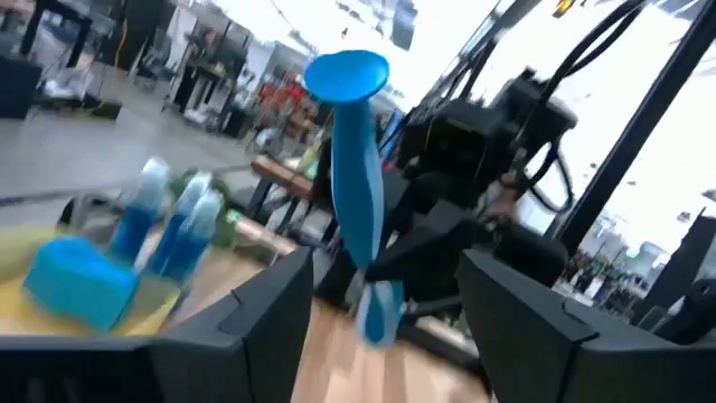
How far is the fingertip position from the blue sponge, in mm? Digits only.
445
